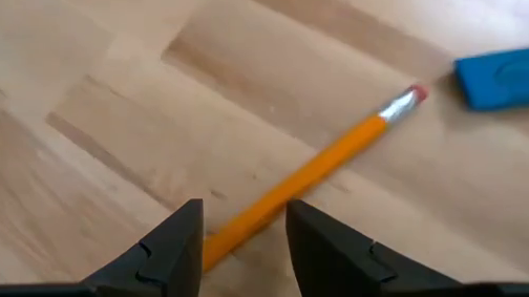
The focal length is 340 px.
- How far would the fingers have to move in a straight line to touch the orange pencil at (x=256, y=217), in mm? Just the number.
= 9
